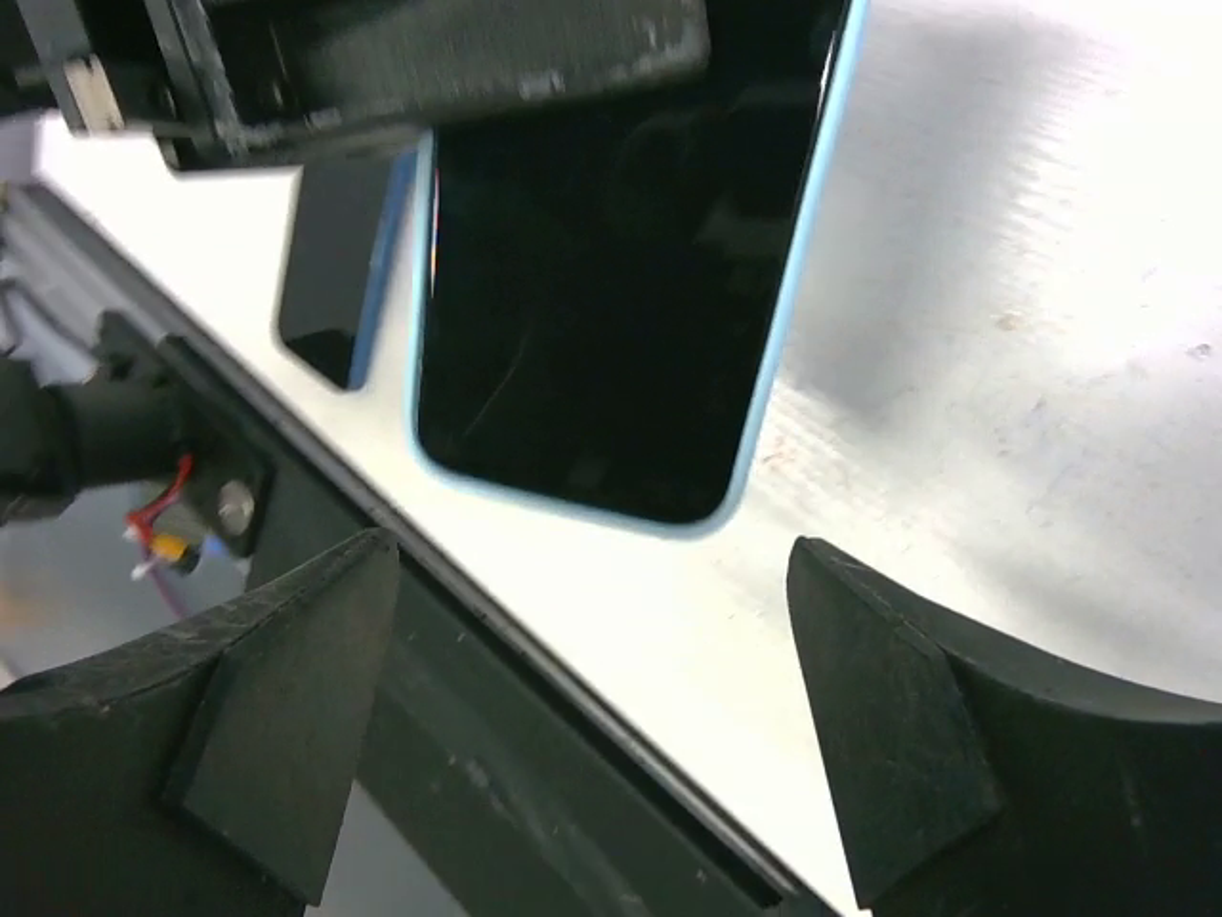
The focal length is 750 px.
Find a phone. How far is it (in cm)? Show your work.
Position in the image: (611, 268)
Edge pixels: (433, 191), (783, 269)
Apparent size = √((783 - 433)² + (269 - 191)²) = 359 px
Real size ≈ 7.0 cm
Depth = focal length × real size / apparent size = 750 × 7.0 / 359 = 14.6 cm
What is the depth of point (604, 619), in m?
0.29
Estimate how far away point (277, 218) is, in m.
0.38
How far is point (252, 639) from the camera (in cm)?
8.9
